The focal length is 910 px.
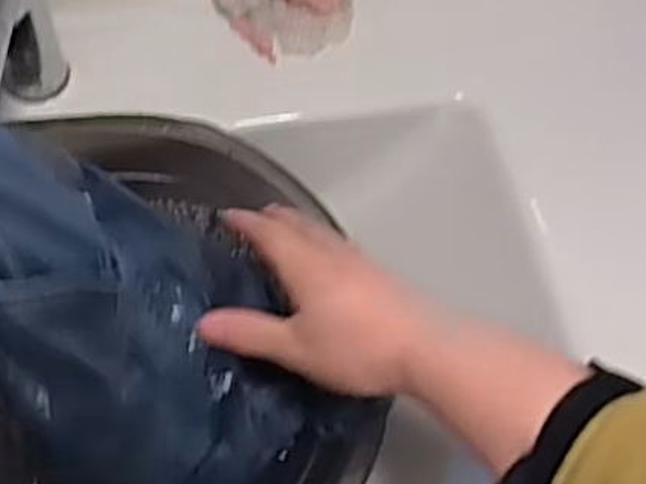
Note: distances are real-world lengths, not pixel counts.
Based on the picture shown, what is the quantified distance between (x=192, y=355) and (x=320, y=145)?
244 mm

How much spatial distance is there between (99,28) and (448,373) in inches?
16.83

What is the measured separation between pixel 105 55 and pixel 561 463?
48.2 cm

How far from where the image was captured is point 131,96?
27.79 inches

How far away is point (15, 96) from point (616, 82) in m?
0.456

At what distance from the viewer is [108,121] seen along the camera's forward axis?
59.6cm

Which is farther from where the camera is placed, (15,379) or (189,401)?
(189,401)

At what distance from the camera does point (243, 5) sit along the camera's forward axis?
2.125 ft

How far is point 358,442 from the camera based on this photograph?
1.832 feet

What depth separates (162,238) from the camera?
47.7 centimetres

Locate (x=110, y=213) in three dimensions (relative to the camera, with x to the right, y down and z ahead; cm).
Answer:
(-10.7, -1.4, 44.8)

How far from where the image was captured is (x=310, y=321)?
433 millimetres

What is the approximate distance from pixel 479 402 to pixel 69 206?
185 millimetres

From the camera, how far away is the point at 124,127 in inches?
23.67

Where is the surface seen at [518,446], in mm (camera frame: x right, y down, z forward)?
(73, 77, 358)

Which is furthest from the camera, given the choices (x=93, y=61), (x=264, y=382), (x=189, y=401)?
(x=93, y=61)

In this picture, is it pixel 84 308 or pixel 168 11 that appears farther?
pixel 168 11

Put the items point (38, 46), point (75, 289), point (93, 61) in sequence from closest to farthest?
point (75, 289)
point (38, 46)
point (93, 61)

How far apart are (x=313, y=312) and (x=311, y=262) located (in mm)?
30

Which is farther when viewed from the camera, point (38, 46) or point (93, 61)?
point (93, 61)

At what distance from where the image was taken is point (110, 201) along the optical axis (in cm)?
45.5

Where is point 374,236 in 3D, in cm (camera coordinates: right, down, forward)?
(3.6, -0.4, 66.3)

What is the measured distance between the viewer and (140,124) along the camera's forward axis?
0.603 metres
